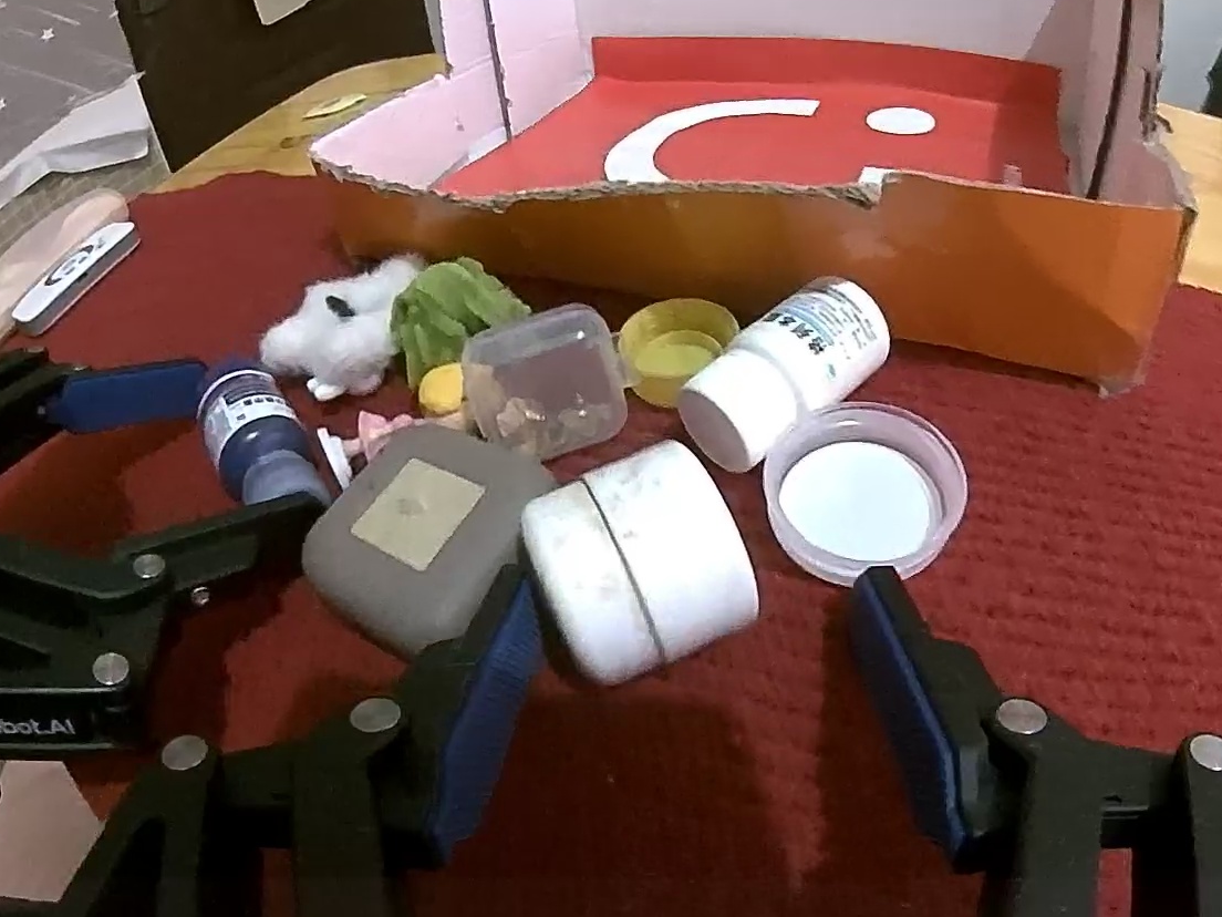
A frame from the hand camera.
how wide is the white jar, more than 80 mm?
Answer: no
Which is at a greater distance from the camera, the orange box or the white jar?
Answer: the orange box
